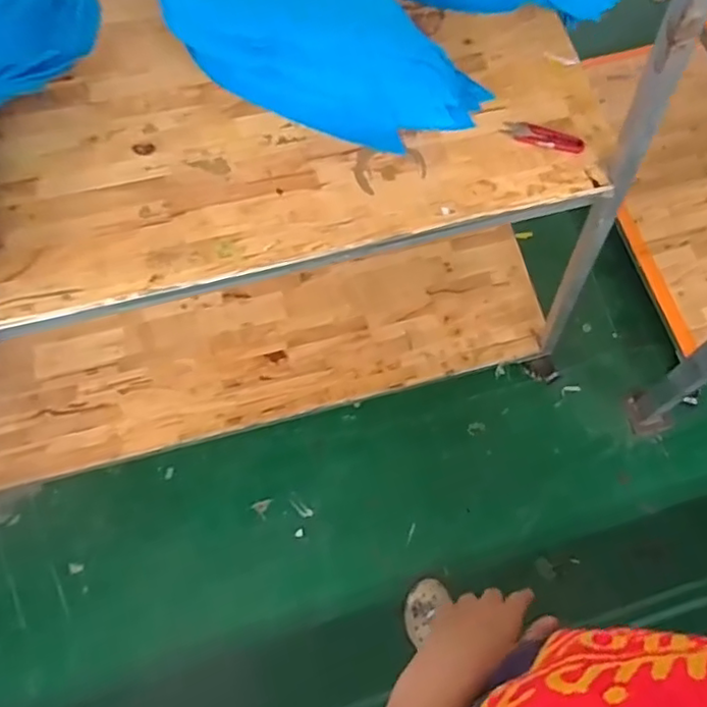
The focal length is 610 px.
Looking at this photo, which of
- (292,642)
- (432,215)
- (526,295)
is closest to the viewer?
(432,215)

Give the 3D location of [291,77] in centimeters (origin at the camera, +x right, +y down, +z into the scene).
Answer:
(-8.1, -37.9, 83.7)

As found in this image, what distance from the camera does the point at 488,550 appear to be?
1464 millimetres

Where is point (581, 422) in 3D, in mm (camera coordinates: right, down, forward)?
(574, 173, 1478)

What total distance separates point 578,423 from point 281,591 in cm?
79.3

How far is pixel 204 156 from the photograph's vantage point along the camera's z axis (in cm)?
86.6

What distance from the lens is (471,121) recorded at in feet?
2.708

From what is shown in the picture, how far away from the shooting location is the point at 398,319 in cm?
145.8

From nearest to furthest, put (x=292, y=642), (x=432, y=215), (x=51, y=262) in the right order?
(x=432, y=215), (x=51, y=262), (x=292, y=642)

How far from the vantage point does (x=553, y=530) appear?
147.2 cm

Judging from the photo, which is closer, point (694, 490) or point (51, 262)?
point (51, 262)

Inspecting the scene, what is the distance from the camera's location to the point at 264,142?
85.9cm

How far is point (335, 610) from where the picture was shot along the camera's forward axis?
1.457m

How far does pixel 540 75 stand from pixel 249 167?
44.3cm

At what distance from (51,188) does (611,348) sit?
1229 millimetres

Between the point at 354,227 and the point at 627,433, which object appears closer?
the point at 354,227

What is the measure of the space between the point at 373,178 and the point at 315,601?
3.334ft

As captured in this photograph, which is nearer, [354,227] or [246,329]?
[354,227]

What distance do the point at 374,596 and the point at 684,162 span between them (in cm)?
138.3

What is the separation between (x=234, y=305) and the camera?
59.78 inches

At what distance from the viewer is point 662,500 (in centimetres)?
146.7

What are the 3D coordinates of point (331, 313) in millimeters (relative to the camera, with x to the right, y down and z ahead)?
(-42, -100, 1483)

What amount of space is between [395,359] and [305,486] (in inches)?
14.15
